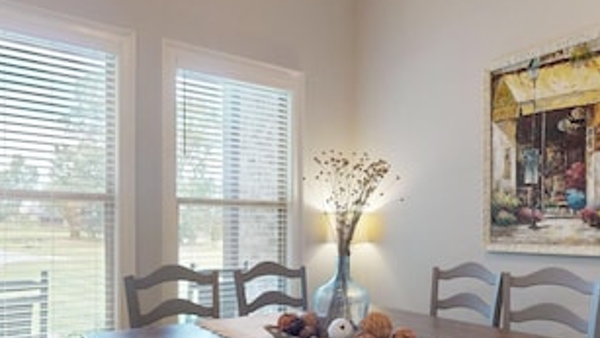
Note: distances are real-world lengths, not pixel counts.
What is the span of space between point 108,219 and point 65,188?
0.87 ft

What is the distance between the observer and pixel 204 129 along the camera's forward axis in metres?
3.18

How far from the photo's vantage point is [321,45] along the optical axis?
3698 mm

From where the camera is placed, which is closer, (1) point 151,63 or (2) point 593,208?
(2) point 593,208

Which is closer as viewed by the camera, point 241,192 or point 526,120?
point 526,120

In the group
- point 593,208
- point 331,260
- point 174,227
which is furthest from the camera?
point 331,260

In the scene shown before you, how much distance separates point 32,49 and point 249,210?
1457 millimetres

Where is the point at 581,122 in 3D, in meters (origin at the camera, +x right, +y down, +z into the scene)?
(1.29, -0.21, 2.21)

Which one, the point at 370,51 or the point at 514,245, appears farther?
the point at 370,51

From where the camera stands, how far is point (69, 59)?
9.17ft

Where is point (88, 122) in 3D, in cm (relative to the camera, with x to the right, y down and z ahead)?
(-112, -23, 280)

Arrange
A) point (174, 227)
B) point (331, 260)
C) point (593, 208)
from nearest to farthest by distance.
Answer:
point (593, 208)
point (174, 227)
point (331, 260)

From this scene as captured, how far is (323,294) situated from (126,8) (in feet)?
6.86

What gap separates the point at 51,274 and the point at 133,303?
72 centimetres

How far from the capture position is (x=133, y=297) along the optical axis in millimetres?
2163

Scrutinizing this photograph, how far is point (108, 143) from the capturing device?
9.30 feet

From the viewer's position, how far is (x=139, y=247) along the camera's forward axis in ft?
9.31

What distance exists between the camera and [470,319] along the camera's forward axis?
274 cm

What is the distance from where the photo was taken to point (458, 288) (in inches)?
111

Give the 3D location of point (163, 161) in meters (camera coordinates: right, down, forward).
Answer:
(-0.78, -0.03, 2.96)

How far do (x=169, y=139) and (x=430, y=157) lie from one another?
5.19 ft

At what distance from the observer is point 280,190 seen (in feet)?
11.3

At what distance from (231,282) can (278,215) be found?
0.56m
